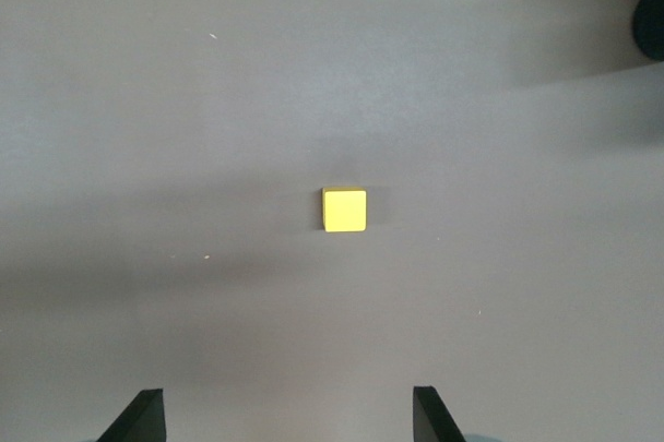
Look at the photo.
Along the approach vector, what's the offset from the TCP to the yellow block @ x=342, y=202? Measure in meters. roughly 0.361 meters
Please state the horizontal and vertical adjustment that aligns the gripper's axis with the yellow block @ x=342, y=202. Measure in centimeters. 4.5 centimeters right, 6.6 centimeters up
